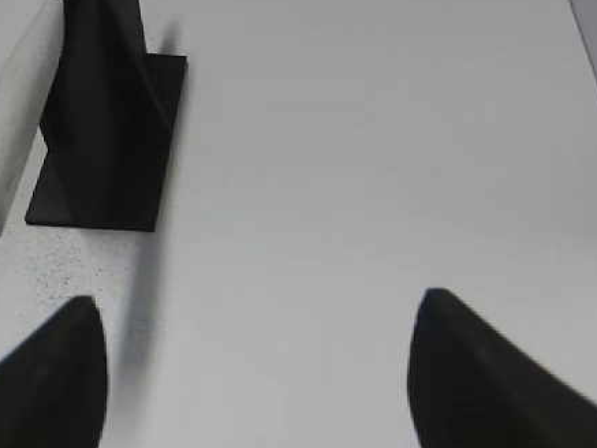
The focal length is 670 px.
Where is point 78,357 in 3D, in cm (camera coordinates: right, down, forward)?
(-3.3, 2.0, 10.0)

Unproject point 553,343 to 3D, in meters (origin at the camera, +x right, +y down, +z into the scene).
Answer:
(0.140, 0.065, 0.378)

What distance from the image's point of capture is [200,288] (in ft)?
1.253

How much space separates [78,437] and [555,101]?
0.458 meters

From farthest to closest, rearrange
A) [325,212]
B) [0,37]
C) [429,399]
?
1. [0,37]
2. [325,212]
3. [429,399]

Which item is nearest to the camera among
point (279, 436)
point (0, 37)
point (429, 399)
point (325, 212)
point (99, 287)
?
point (429, 399)

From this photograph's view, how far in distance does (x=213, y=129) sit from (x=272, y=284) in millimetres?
127

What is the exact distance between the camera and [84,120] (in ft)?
1.139

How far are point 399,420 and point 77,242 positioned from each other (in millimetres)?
208

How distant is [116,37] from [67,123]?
75mm

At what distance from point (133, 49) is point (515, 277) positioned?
0.857 feet

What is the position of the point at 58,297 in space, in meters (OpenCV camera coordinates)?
(-0.135, 0.041, 0.373)

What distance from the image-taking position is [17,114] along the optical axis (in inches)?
10.22

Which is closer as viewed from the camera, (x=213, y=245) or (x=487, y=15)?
(x=213, y=245)

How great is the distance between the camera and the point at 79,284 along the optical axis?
37.8 centimetres

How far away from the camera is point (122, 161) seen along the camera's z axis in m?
0.423

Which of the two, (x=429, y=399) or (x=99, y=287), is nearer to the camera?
(x=429, y=399)

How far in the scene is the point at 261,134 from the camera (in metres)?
0.452

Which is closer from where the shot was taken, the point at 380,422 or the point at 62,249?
the point at 380,422

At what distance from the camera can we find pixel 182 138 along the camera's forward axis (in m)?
0.446

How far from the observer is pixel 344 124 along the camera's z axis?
1.513 feet

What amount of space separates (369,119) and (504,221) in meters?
0.114

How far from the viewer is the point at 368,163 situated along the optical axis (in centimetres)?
44.3
